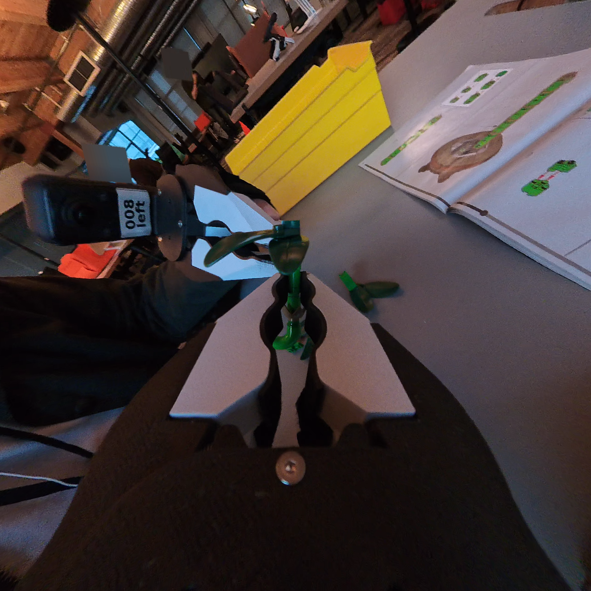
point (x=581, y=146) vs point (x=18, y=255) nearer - point (x=581, y=146)
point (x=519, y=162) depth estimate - 186 millimetres
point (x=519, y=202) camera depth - 172 millimetres
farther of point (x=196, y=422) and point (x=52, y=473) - point (x=52, y=473)
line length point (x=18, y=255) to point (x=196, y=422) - 6321 millimetres
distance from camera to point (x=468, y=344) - 157 millimetres
